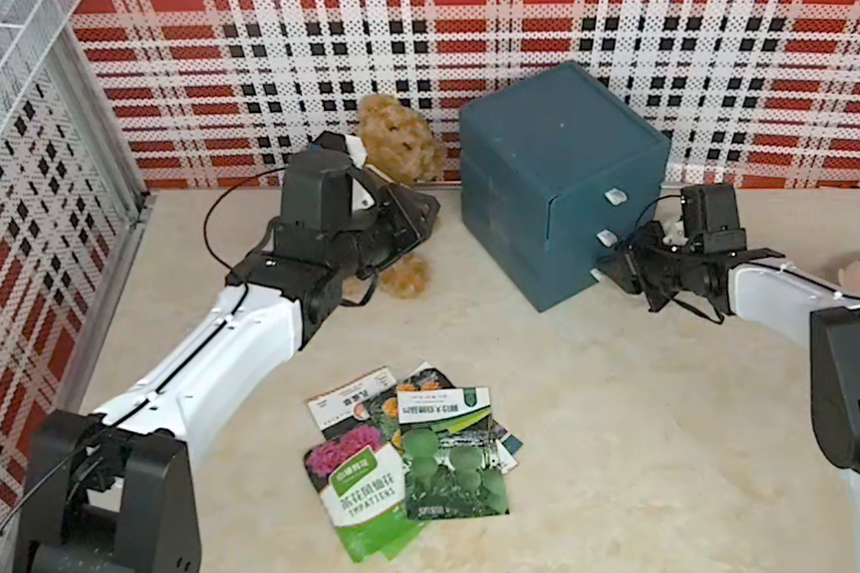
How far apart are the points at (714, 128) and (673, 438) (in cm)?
50.0
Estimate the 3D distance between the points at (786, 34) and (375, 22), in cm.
55.3
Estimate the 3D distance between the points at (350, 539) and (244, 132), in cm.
63.8
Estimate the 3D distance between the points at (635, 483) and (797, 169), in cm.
60.9
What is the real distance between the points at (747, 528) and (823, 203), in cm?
55.6
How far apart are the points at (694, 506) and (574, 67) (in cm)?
58.8
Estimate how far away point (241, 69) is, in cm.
112.5
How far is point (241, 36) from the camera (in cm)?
107.8
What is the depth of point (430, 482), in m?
0.913
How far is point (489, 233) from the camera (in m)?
1.093
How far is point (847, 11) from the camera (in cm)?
104.9
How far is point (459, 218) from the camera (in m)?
1.189
